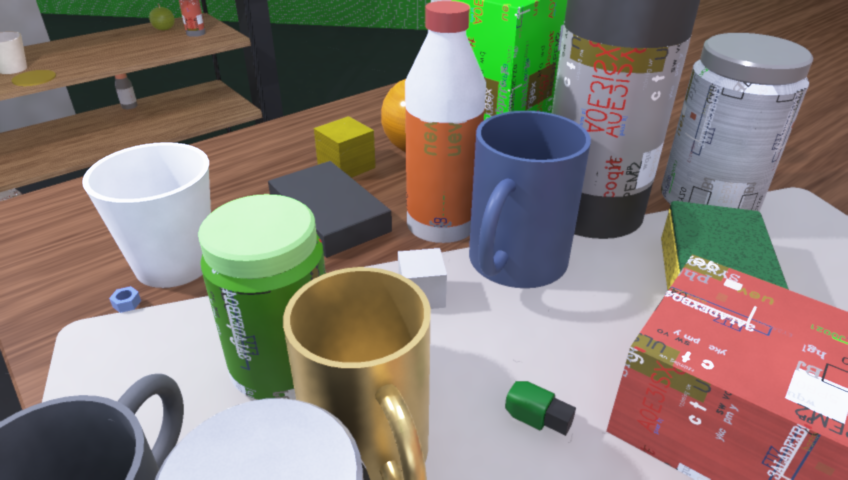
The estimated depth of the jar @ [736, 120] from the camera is 18.1 inches.
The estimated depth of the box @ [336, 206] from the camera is 19.7 inches.
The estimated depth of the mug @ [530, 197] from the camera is 15.9 inches.
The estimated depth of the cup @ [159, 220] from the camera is 16.2 inches.
